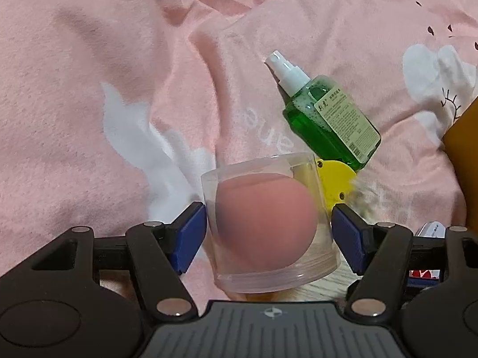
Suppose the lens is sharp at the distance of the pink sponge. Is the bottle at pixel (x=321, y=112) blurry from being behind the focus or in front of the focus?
behind the focus
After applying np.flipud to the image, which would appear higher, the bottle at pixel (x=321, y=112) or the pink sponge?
the pink sponge
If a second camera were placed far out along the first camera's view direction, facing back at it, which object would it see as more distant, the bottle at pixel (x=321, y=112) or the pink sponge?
the pink sponge
